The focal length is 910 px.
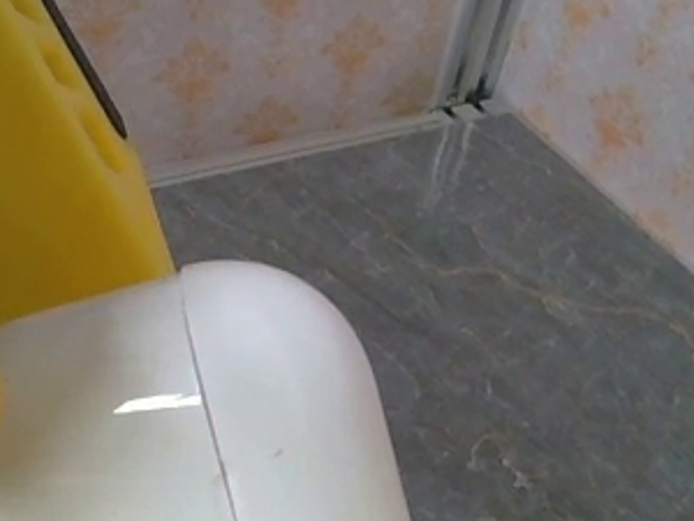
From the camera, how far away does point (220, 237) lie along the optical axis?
0.594 m

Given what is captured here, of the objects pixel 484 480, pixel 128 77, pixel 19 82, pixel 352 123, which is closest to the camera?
pixel 19 82

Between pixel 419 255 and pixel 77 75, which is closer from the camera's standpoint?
pixel 77 75

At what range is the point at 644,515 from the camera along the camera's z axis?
0.484 metres

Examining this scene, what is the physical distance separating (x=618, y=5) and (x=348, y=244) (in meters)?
0.271

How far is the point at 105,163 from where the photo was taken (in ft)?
0.360

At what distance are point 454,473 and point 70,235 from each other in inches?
15.92

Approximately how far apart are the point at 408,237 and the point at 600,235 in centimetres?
14.0

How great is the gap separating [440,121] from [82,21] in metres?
0.292

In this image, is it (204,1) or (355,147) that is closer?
(204,1)

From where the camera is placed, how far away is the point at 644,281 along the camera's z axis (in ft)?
2.061

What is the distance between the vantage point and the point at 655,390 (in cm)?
55.5

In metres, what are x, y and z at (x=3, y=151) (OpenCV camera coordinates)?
(-0.041, -0.013, 0.105)

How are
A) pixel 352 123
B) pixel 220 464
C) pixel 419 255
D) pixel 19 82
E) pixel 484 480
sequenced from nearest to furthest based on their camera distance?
1. pixel 220 464
2. pixel 19 82
3. pixel 484 480
4. pixel 419 255
5. pixel 352 123

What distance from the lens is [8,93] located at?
0.340 ft

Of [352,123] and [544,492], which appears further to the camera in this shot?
[352,123]

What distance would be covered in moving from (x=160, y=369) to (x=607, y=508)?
451 millimetres

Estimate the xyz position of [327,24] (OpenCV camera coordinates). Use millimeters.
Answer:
(-17, -185, 721)

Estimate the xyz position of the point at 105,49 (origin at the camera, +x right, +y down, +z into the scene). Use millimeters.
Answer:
(-172, -150, 631)

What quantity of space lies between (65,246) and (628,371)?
503 mm

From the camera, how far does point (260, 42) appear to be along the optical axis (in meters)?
0.699

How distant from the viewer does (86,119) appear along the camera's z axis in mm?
112

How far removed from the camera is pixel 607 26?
0.698 meters
